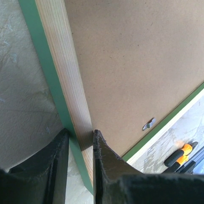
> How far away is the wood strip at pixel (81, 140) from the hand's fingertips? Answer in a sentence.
The gap from the gripper tips to the wood strip at pixel (81, 140) is around 0.008 metres.
